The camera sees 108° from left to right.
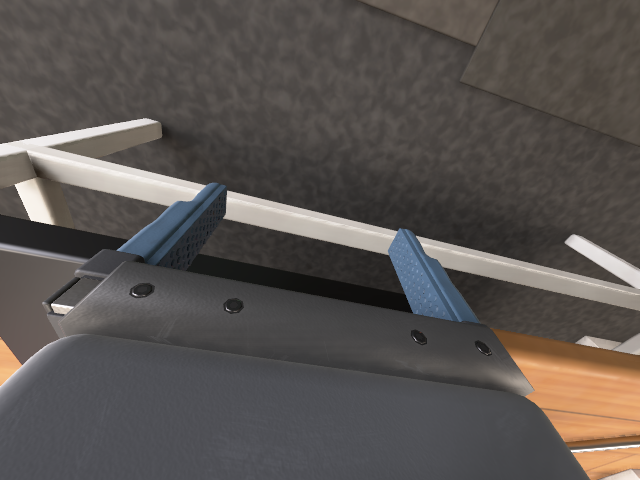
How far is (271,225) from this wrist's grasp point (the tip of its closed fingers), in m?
0.446

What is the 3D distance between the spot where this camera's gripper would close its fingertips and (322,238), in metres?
0.452

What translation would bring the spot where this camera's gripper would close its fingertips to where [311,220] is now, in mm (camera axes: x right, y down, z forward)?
(-17, -36, 424)

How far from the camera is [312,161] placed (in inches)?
38.87

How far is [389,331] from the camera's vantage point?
64mm

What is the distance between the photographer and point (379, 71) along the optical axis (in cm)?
82.1

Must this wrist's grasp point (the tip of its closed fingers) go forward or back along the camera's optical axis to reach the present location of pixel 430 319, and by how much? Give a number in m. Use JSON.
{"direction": "back", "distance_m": 0.080}

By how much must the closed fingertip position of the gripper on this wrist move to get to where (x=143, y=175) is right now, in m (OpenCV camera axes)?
(-0.394, -0.133, 0.375)

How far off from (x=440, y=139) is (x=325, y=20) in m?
0.588

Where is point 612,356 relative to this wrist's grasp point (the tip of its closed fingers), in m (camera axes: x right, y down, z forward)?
(0.424, 0.180, 0.184)

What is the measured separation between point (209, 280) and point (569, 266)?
1907 millimetres

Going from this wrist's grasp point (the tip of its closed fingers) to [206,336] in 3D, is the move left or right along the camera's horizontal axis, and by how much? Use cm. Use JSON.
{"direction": "left", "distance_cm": 2.1}

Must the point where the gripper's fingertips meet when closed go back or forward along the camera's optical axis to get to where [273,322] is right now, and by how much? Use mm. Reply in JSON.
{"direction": "back", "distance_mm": 96}

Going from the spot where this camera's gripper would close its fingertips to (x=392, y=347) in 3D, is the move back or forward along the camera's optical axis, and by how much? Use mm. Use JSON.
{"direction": "back", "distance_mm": 92}

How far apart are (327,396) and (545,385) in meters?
0.449

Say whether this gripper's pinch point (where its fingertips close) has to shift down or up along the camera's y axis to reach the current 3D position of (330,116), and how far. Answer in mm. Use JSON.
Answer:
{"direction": "up", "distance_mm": 461}

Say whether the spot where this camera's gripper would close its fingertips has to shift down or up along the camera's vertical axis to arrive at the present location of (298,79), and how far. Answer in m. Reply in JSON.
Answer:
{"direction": "up", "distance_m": 0.558}

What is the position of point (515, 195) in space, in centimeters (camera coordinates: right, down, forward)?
(90.2, -20.5, 107.9)

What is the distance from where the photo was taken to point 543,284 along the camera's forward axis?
70.0 centimetres

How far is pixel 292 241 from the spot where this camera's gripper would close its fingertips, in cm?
106.4
